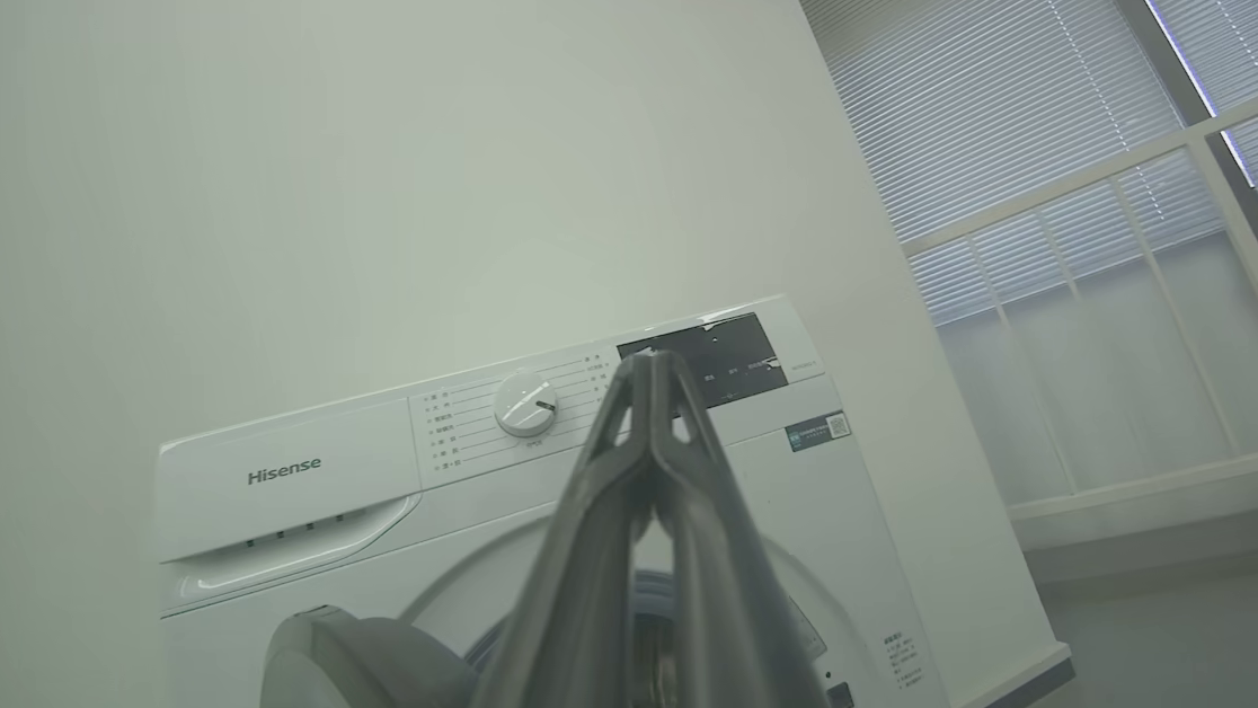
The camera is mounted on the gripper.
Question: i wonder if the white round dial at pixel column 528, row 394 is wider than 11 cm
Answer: Nope

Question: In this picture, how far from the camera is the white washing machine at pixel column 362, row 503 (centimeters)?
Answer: About 44 cm from the camera.

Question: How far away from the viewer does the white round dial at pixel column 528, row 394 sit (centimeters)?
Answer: About 49 cm.

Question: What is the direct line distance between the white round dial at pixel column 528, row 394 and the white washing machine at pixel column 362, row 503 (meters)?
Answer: My estimate is 0.16 m.

